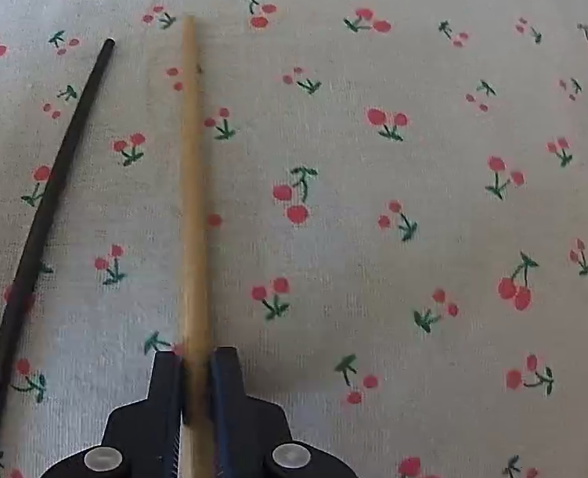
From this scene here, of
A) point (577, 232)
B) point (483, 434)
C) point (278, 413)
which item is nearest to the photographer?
point (278, 413)

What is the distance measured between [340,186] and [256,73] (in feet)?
0.160

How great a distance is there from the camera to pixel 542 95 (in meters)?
0.162

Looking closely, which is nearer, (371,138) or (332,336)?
(332,336)

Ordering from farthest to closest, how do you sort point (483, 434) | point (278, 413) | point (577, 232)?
point (577, 232)
point (483, 434)
point (278, 413)

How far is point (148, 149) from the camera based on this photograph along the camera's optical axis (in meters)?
0.145

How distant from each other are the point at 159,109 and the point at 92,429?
0.335ft

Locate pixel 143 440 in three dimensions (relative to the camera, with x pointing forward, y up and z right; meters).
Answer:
(0.084, -0.039, -0.028)

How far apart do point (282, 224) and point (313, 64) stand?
2.35 inches

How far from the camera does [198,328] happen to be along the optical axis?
0.413 feet

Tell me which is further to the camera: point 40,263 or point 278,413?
point 40,263

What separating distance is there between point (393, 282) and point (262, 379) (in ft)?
0.149

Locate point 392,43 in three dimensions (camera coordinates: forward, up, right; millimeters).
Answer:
(164, 70, 38)

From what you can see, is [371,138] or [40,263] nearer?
[40,263]

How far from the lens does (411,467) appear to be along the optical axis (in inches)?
4.69

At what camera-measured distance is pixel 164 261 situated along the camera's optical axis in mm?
134

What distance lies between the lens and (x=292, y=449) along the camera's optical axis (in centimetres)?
8.2

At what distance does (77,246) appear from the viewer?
0.437 ft

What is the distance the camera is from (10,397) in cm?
11.7

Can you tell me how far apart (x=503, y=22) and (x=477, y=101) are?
0.048 meters

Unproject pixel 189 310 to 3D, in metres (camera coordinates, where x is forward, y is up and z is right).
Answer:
(0.128, -0.020, -0.028)

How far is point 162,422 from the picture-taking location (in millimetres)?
89

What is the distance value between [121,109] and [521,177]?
0.136m
